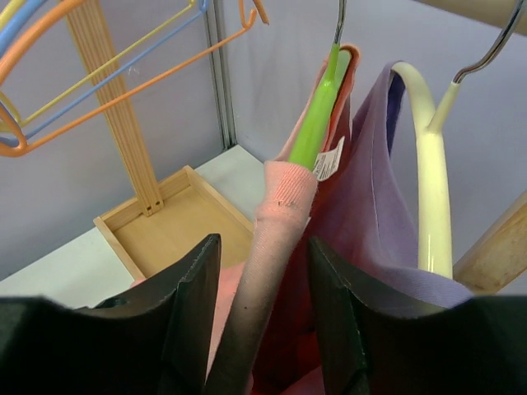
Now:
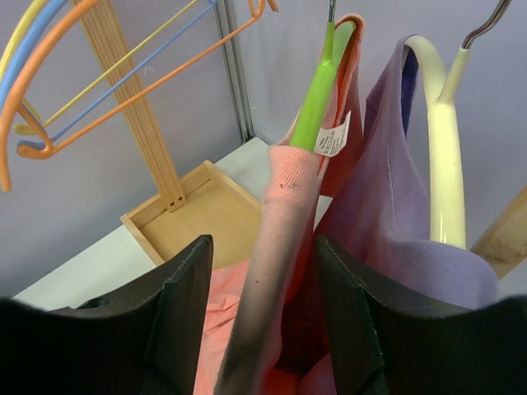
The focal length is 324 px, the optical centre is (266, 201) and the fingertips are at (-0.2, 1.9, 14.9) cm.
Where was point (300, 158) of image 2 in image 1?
[300, 176]
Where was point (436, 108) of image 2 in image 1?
[424, 136]
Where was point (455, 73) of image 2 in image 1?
[445, 105]
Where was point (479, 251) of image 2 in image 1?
[460, 278]
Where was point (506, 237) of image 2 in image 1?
[486, 266]
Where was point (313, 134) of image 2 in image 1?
[312, 154]
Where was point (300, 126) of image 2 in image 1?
[298, 143]
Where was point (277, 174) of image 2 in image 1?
[274, 191]
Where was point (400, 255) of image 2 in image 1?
[388, 280]
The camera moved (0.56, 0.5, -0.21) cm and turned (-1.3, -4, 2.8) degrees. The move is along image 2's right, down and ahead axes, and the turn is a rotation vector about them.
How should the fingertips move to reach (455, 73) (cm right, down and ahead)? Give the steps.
Match in image 1: (445, 105)
Lens distortion: small
With the camera's turn undone = (445, 105) rotated by (1.3, 4, -2.8) degrees = (472, 83)
Parallax in x = 472 - 455 = 17 px
Pixels from centre = 472 - 266 = 206 px
Depth = (focal length * move right - pixels from centre * move ahead) / parallax = (324 * 0.56 - 206 * (-0.21)) / 17 = (181.44 - (-43.26)) / 17 = 224.7 / 17 = 13.2 cm
Right of the camera = (x - centre x) * depth / focal length = (455 - 266) * 13.2 / 324 = 7.7 cm
Down from the camera = (y - centre y) * depth / focal length = (73 - 201) * 13.2 / 324 = -5.2 cm
From the fingertips = (right, down, depth) - fingertips = (7.7, -5.2, 13.2) - (-0.2, 1.9, 14.9) = (7.9, -7.1, -1.7) cm
Would the fingertips close on that exact spot? no
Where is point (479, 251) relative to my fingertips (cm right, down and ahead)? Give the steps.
Match in image 1: (460, 278)
Lens distortion: small
With the camera's turn undone = (460, 278) rotated by (1.3, 4, -2.8) degrees = (495, 263)
Parallax in x = 495 - 479 = 16 px
Pixels from centre = 495 - 266 = 229 px
Depth = (focal length * move right - pixels from centre * move ahead) / parallax = (324 * 0.56 - 229 * (-0.21)) / 16 = (181.44 - (-48.09)) / 16 = 229.53 / 16 = 14.3 cm
Right of the camera = (x - centre x) * depth / focal length = (479 - 266) * 14.3 / 324 = 9.4 cm
Down from the camera = (y - centre y) * depth / focal length = (251 - 201) * 14.3 / 324 = 2.2 cm
From the fingertips = (right, down, depth) - fingertips = (9.4, 2.2, 14.3) - (-0.2, 1.9, 14.9) = (9.6, 0.3, -0.6) cm
Would the fingertips close on that exact spot? no
